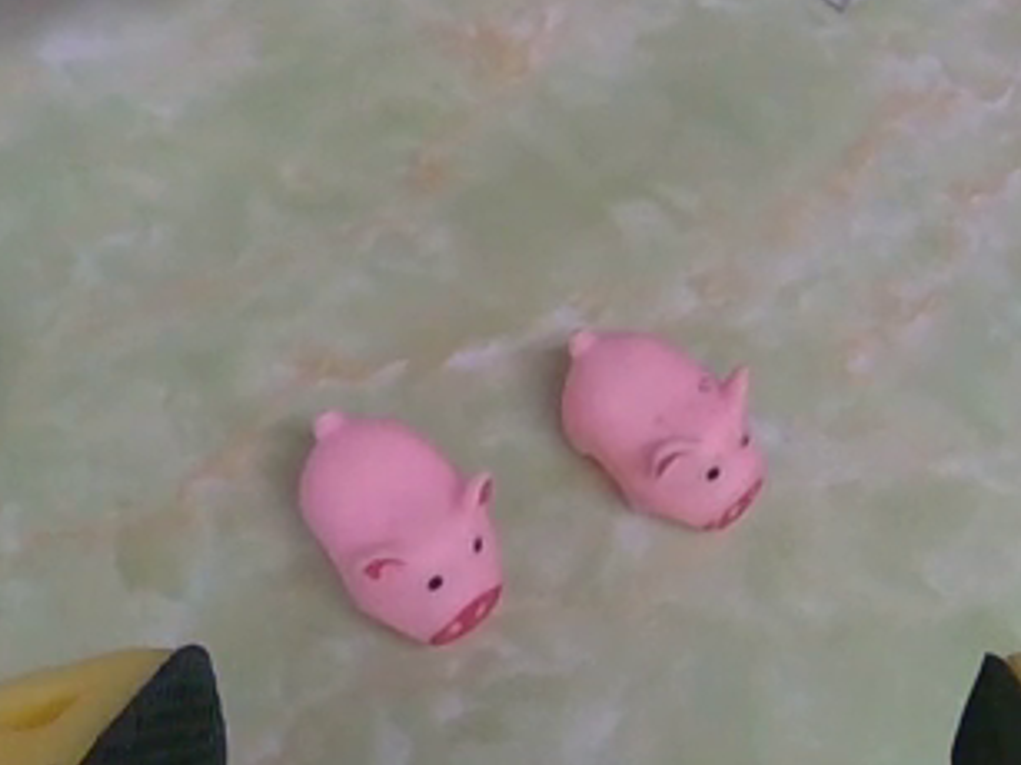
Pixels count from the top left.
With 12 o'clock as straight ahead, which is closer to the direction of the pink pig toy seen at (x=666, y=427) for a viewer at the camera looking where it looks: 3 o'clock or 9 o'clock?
3 o'clock.
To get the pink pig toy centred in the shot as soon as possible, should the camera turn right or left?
Right.
